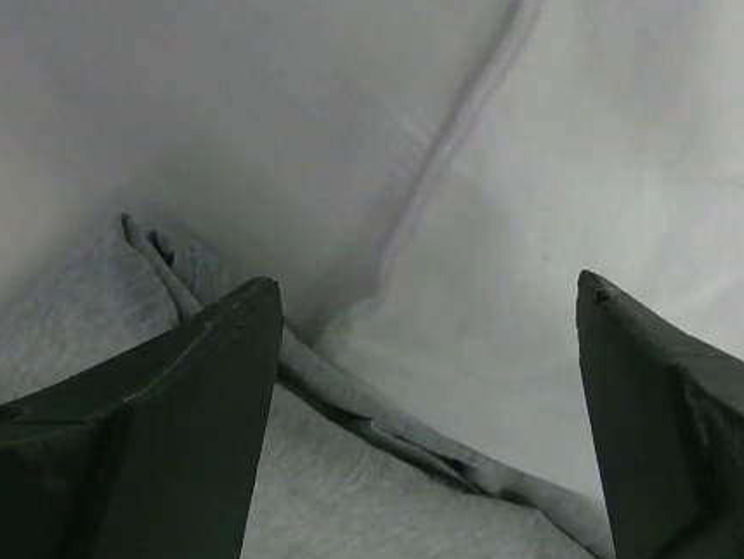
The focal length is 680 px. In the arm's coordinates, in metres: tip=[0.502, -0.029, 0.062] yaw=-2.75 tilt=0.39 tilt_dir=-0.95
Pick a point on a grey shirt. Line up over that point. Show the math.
Grey shirt: pixel (326, 535)
Where the gripper would land: (438, 222)
Offset right in the image ≈ -0.033 m
Offset up in the image ≈ -0.099 m
Image right, in the arm's axes = (cos(yaw), sin(yaw)) = (cos(-2.75), sin(-2.75)) = (-0.924, -0.382)
Image up, in the arm's axes = (-sin(yaw), cos(yaw)) = (0.382, -0.924)
Move = offset right · image right + offset up · image up = -0.033 · (-0.924, -0.382) + (-0.099) · (0.382, -0.924) = (-0.007, 0.104) m
New position = tip + move = (0.502, -0.029) + (-0.007, 0.104) = (0.495, 0.075) m
Length of the move = √((-0.007)² + 0.104²) = 0.104 m
Lined up before moving (within 0.02 m)? 0.104 ≥ 0.02, so no
